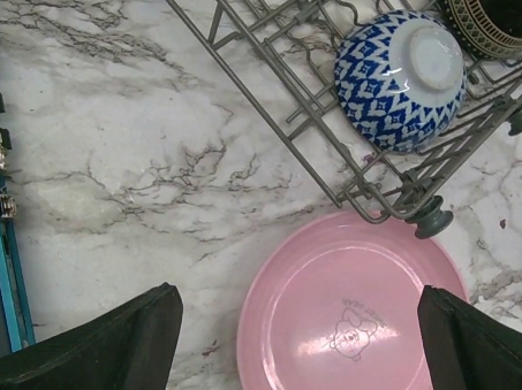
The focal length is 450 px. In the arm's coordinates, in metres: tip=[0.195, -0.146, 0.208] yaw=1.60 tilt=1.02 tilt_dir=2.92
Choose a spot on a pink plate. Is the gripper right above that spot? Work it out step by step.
Pink plate: pixel (332, 361)
Spot straight below the gripper: (212, 291)
Gap right in the image ≈ 0.095 m
Gap up in the image ≈ -0.057 m
Image right, in the arm's axes = (cos(yaw), sin(yaw)) = (cos(1.60), sin(1.60)) = (-0.029, 1.000)
Image up, in the arm's axes = (-sin(yaw), cos(yaw)) = (-1.000, -0.029)
Move = gap right × image right + gap up × image up = 0.095 × (-0.029, 1.000) + (-0.057) × (-1.000, -0.029) = (0.054, 0.097) m
Goal = tip + move = (0.195, -0.146) + (0.054, 0.097) = (0.249, -0.049) m
Length of the move = √(0.054² + 0.097²) = 0.111 m
Lined up (within 0.02 m)? 0.111 ≥ 0.02, so no
